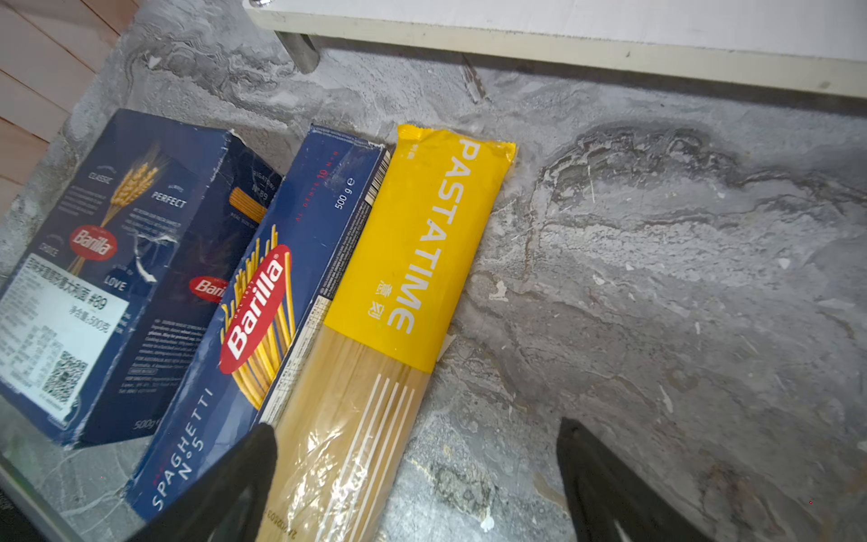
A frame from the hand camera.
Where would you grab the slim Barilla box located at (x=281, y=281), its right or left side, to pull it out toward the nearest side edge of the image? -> left
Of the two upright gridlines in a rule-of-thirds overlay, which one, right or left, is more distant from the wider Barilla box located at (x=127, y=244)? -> right
